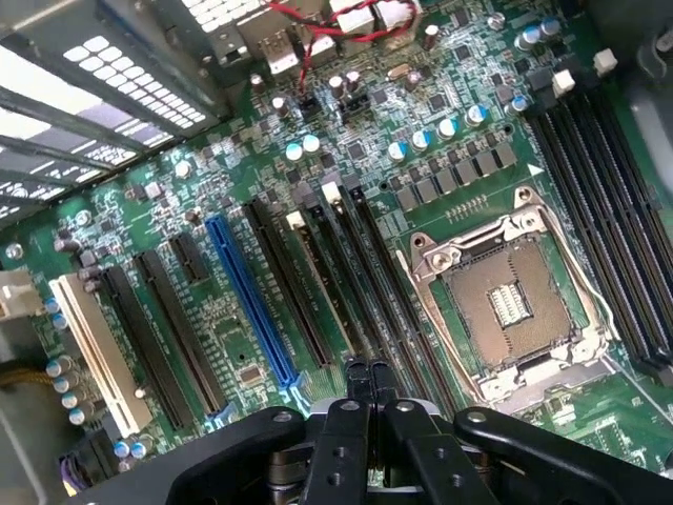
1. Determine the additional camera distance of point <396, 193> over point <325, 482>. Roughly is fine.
125 millimeters.
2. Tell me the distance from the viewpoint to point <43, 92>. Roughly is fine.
128 millimeters.
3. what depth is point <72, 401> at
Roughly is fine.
209 millimeters.
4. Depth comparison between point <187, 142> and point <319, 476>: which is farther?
Point <187, 142>.
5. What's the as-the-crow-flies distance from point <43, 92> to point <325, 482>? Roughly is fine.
139 millimeters.
